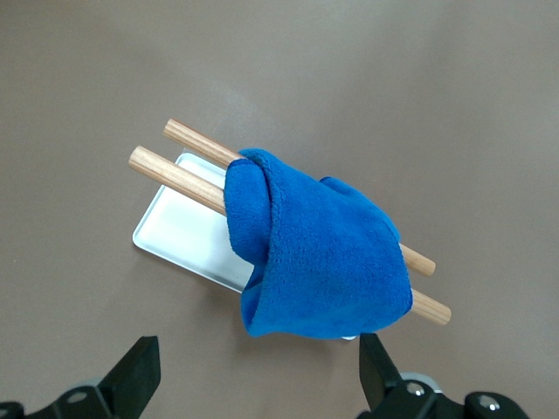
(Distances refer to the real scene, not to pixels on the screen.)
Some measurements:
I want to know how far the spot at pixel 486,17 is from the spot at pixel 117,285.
about 66.8 cm
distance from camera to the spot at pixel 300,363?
about 32.6 cm
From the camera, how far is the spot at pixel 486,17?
about 55.2 cm
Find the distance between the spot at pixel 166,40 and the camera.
about 38.1 cm
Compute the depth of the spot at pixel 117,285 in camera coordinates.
about 30.2 cm
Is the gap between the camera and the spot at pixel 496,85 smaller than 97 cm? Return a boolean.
true
